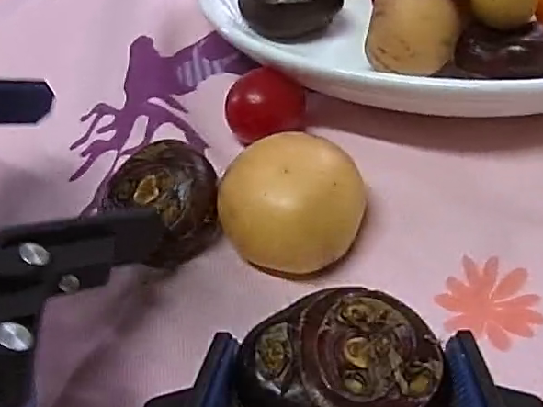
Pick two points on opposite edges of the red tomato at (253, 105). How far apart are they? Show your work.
Physical size: about 3.1 cm
Opposite edges: (225, 113), (304, 91)
Apparent size = sqrt((304 - 225)^2 + (113 - 91)^2) = 82 px
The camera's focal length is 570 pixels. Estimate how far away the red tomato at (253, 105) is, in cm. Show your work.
Depth = focal length * physical size / apparent size = 570 * 3.1 / 82 = 21.5 cm
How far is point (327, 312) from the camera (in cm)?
11.1
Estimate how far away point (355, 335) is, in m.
0.108
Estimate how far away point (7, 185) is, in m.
0.220
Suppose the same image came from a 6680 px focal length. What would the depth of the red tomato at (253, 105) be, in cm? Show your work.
Depth = focal length * physical size / apparent size = 6680 * 3.1 / 82 = 252.5 cm
